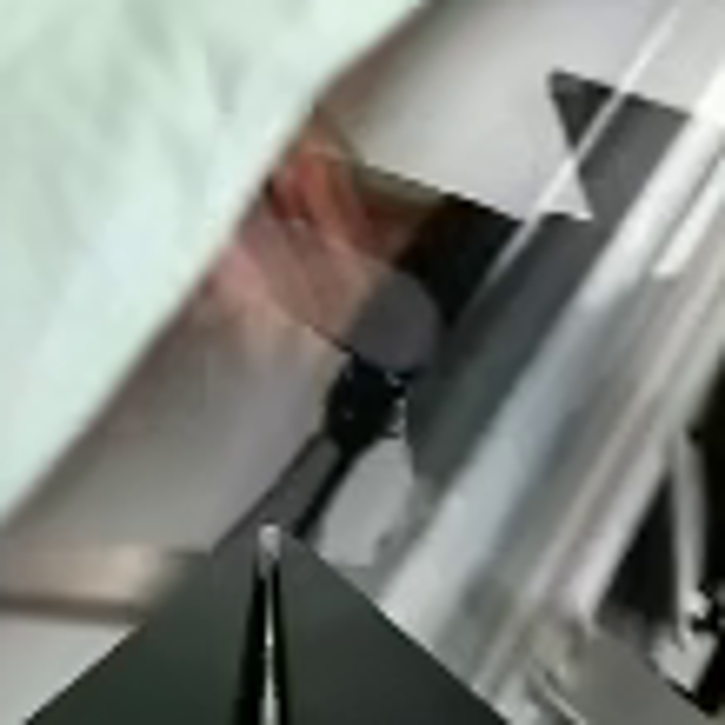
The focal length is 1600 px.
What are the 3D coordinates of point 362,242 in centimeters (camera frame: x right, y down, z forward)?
(0.0, -2.9, 39.1)

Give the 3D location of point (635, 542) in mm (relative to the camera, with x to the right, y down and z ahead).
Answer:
(104, 69, 621)

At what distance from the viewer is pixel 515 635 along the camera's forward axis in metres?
0.56

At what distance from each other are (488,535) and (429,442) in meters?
0.08

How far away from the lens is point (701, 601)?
2.357 ft

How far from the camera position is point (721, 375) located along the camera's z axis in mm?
651

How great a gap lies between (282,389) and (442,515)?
128 mm

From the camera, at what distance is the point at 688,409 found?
62.5cm

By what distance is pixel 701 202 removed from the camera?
0.64 m

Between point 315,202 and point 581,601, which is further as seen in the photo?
point 581,601

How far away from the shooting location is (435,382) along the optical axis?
1.501 ft

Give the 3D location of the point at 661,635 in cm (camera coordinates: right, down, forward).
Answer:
(12.6, 11.5, 68.4)

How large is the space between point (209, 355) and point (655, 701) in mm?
261

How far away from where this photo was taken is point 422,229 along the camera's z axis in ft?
1.37

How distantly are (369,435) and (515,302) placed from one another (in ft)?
0.28

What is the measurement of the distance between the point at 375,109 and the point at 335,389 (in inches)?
2.85

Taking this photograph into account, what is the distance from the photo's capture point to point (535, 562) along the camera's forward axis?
0.57 meters

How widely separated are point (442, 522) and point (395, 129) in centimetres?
15.0

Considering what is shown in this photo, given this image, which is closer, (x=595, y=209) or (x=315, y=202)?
(x=315, y=202)

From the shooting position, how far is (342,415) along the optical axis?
1.349 feet

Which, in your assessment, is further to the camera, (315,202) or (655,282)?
(655,282)
